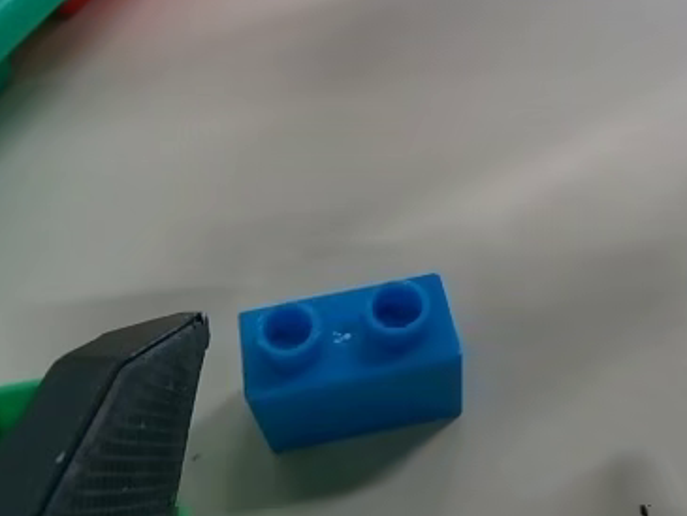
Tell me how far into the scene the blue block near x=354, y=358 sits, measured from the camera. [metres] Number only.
0.103
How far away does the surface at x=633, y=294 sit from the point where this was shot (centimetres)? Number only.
12.2
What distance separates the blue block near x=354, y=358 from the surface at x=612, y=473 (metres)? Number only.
0.042
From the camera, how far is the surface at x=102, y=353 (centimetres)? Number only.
8.1
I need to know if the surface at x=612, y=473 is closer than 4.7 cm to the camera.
No
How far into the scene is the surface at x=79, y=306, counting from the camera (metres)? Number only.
0.139
